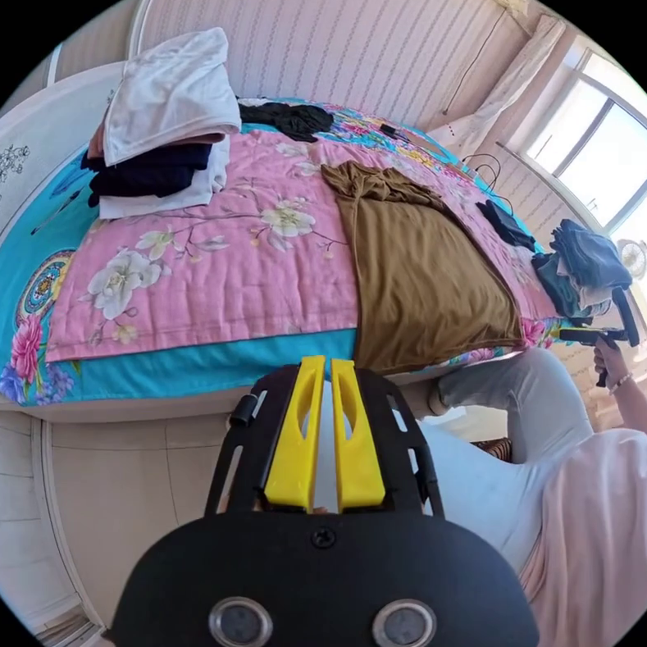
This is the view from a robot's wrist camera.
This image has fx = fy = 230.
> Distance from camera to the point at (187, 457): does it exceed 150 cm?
nope
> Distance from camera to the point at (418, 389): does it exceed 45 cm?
yep
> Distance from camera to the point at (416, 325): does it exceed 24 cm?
yep
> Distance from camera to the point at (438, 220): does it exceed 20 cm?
yep
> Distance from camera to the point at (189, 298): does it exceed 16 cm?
yep
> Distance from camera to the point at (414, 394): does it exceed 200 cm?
nope
